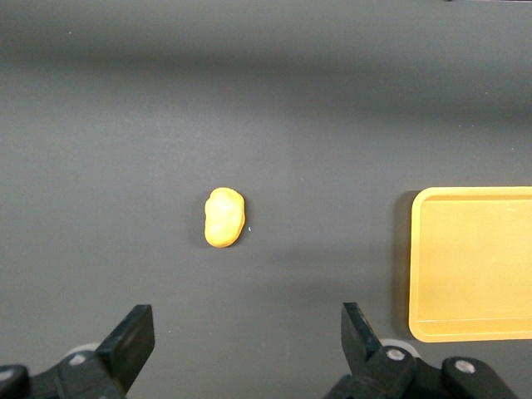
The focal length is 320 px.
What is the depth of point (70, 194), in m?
0.52
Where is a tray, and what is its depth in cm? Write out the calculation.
Position in the image: (471, 232)
Opposite edges: (470, 188), (470, 340)
Size in the image = 340 - 188 = 152 px
Actual size ≈ 26.2 cm
Distance from the camera = focal length · actual size / size in the image = 320 · 26.2 / 152 = 55.2 cm
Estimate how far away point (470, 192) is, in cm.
53.8
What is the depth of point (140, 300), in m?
0.53
